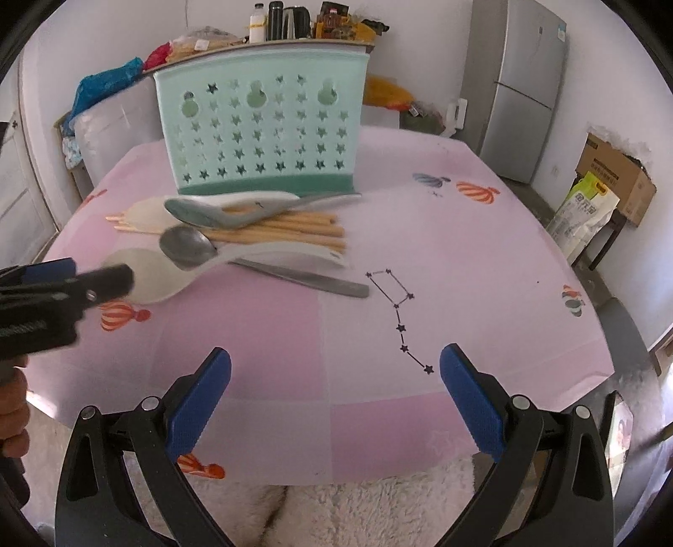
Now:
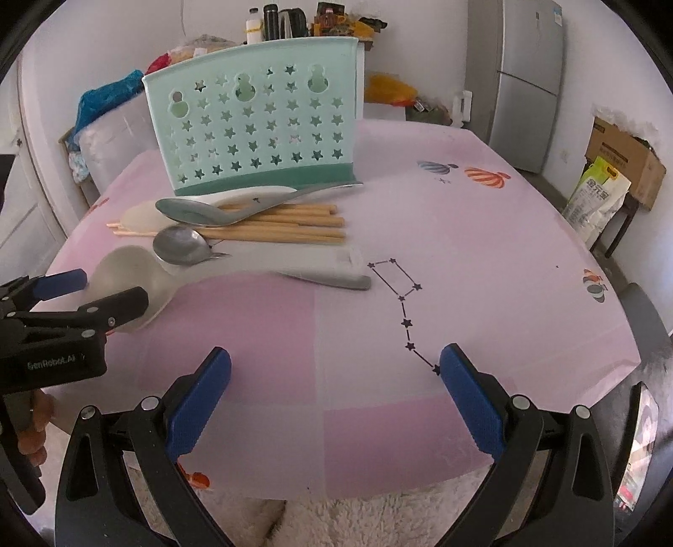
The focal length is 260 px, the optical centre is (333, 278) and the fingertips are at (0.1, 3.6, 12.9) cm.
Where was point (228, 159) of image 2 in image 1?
[233, 162]
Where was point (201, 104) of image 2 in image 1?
[212, 106]
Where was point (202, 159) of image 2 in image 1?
[208, 160]
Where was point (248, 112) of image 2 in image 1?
[257, 118]
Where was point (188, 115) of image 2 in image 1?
[198, 116]
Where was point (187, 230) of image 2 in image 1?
[194, 231]
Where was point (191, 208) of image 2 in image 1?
[197, 209]
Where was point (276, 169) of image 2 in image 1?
[280, 175]
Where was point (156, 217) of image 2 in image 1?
[160, 215]
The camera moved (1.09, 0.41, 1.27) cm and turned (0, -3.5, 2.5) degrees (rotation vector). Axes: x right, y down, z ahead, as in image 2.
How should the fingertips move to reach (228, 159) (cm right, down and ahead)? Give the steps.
Match in image 1: (233, 162)
Lens distortion: too large to triangulate
Depth ≈ 19.6 cm
Right of the camera ≈ -9.2 cm
Down from the camera ≈ -10.4 cm
Offset = (right, down, depth) - fingertips = (-9.2, -10.4, 19.6) - (0.1, 3.6, 12.9) = (-9.3, -14.0, 6.7) cm
Would closing now pinch that exact spot? no
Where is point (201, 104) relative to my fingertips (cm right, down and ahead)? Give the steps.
Match in image 1: (212, 106)
Lens distortion: too large to triangulate
Depth ≈ 15.4 cm
Right of the camera ≈ -10.6 cm
Down from the camera ≈ -14.0 cm
Offset = (right, down, depth) - fingertips = (-10.6, -14.0, 15.4) - (0.1, 3.6, 12.9) = (-10.7, -17.6, 2.5) cm
Would closing now pinch that exact spot? no
